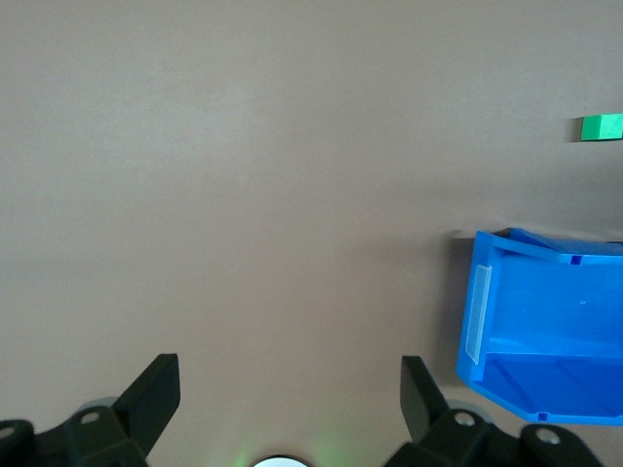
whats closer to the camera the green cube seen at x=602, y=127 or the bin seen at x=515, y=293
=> the green cube
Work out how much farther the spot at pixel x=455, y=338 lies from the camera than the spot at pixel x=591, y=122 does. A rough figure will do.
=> ~99 millimeters
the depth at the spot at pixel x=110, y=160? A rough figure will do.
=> ~584 millimeters
